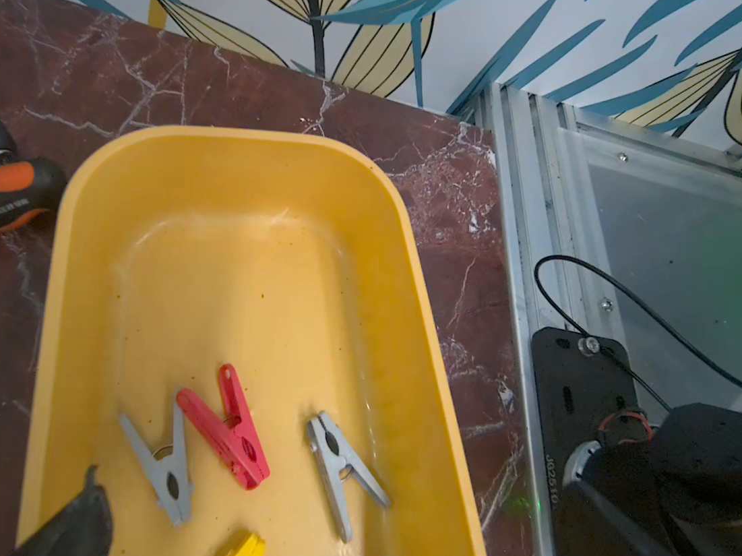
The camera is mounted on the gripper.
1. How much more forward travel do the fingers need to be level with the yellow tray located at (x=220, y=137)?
Estimated 6.6 in.
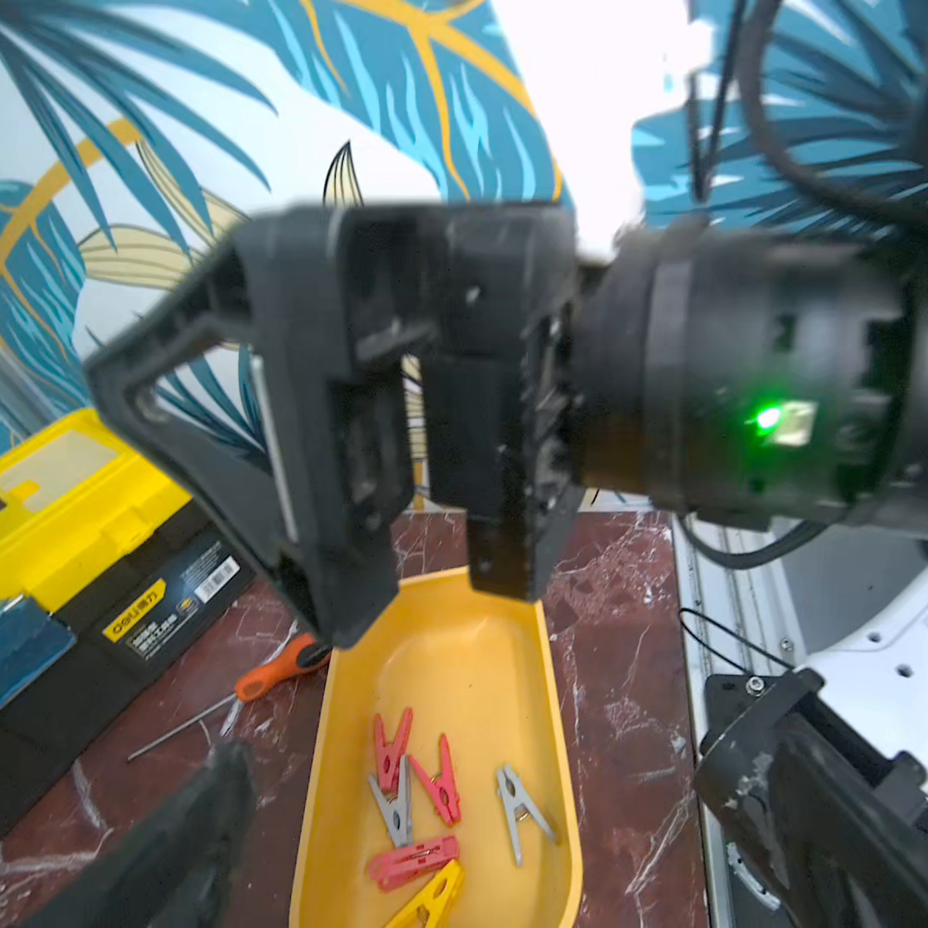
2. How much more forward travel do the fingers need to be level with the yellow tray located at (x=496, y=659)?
Estimated 10.2 in.
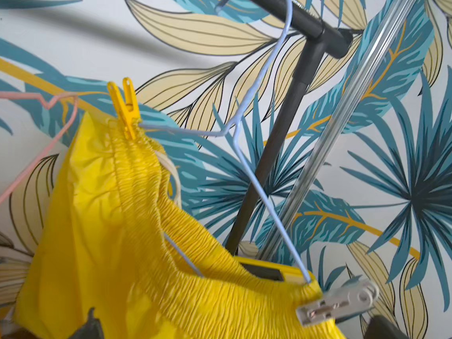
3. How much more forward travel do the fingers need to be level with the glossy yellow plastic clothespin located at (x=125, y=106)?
Estimated 7.8 in.
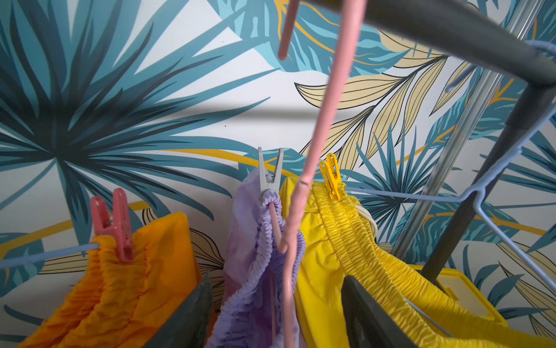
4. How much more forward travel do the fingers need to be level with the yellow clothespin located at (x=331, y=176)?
Estimated 6.2 in.
